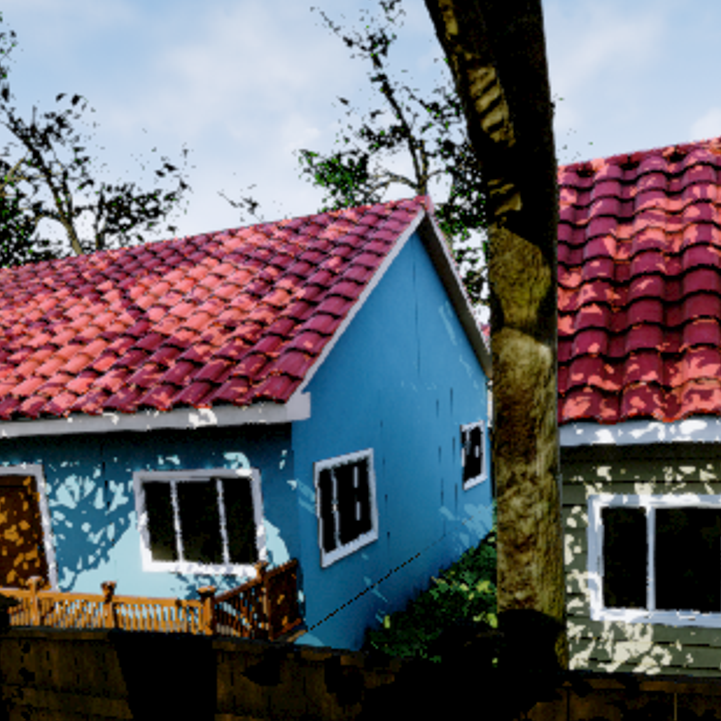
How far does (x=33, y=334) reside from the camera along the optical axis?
1287cm

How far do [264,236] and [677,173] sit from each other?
7.12 metres

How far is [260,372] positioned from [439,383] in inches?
248

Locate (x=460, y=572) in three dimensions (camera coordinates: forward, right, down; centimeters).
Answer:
(1456, 203, 432)

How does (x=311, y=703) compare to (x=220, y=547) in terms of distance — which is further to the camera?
(x=220, y=547)

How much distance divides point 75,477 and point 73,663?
641 cm

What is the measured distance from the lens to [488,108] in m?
4.60

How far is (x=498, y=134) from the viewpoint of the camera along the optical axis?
4657 millimetres

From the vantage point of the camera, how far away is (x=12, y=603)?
4918 mm

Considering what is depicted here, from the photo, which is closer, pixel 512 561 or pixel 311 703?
pixel 311 703

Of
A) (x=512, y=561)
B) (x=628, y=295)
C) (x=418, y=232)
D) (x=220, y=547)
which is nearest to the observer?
(x=512, y=561)

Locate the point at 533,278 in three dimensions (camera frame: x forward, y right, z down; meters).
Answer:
(4.84, 1.08, -0.47)

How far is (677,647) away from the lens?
7.54 metres

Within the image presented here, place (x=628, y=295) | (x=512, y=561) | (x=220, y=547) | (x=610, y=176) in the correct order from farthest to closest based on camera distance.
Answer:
1. (x=610, y=176)
2. (x=220, y=547)
3. (x=628, y=295)
4. (x=512, y=561)

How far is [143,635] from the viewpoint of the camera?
14.1ft

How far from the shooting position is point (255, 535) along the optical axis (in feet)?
30.9

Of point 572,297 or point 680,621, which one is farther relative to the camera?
point 572,297

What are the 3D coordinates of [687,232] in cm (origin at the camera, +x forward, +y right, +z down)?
(911, 379, -141)

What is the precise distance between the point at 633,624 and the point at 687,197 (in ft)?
17.1

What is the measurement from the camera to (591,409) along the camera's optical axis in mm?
7502

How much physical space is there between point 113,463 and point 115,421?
1092 millimetres

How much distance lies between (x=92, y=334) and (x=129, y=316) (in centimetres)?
65

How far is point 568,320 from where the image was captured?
8.75m
